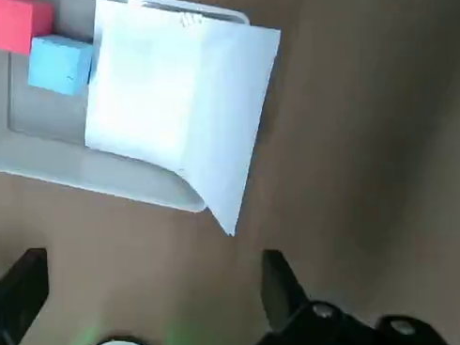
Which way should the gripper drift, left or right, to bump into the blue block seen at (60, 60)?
left
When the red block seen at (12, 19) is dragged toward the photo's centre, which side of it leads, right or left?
right
